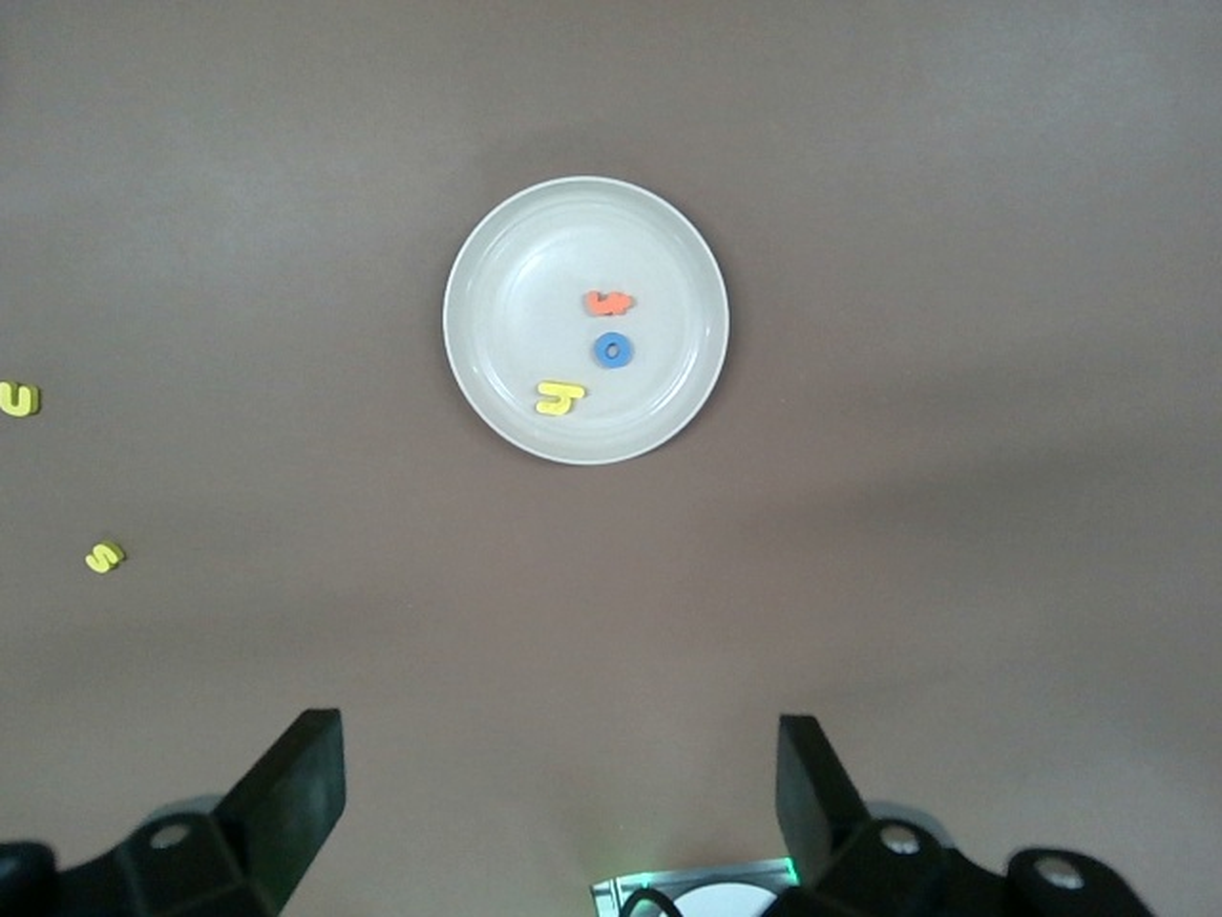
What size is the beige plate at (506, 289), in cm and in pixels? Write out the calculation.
Actual span ≈ 20.0 cm
Edge pixels: (551, 180), (621, 460)
Span in the image = √((621 - 551)² + (460 - 180)²) = 289 px
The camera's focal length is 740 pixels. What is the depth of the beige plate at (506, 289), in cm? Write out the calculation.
Depth = focal length · actual span / span in the image = 740 · 20.0 / 289 = 51.2 cm
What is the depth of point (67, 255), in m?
0.529
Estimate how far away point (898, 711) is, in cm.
61.8
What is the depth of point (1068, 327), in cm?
53.2
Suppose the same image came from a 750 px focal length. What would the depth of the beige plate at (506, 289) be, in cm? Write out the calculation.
Depth = focal length · actual span / span in the image = 750 · 20.0 / 289 = 51.9 cm
